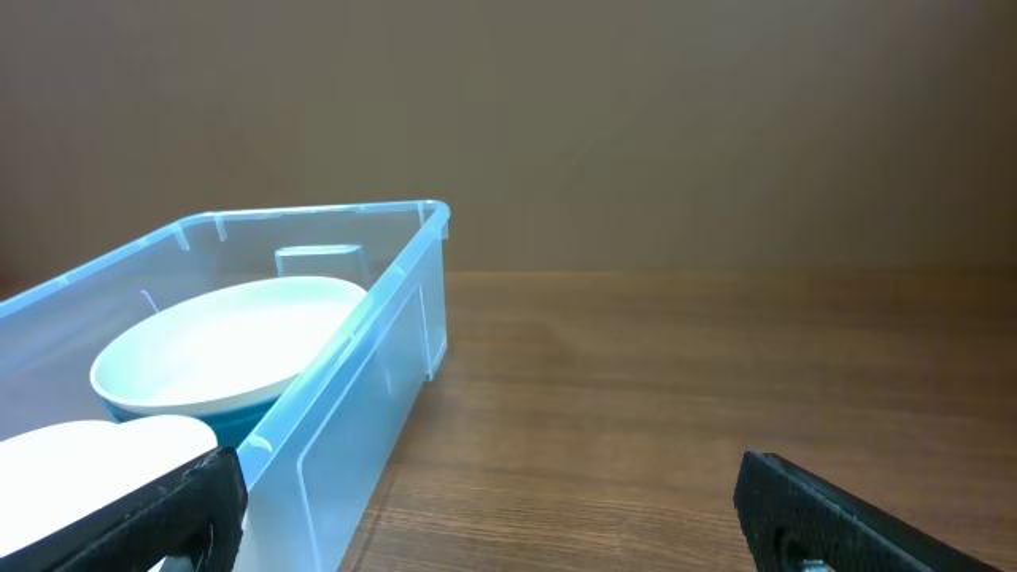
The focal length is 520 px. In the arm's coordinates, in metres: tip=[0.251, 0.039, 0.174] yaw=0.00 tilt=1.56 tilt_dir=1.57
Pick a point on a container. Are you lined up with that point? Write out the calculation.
Container: pixel (315, 450)
Going straight down, the gripper lands: below the picture
Error right in the picture ~ -0.095 m
Error up in the picture ~ 0.107 m
Picture right, in the arm's axes = (cos(yaw), sin(yaw)) = (cos(0.00), sin(0.00)) = (1.000, 0.000)
Picture up, in the arm's axes = (-sin(yaw), cos(yaw)) = (0.000, 1.000)
Move = error right * picture right + error up * picture up = -0.095 * (1.000, 0.000) + 0.107 * (0.000, 1.000) = (-0.095, 0.107) m
Goal = tip + move = (0.251, 0.039) + (-0.095, 0.107) = (0.156, 0.146) m
Distance to move = sqrt((-0.095)**2 + 0.107**2) = 0.143 m
Lined up (within 0.02 m)? 0.143 >= 0.02, so no
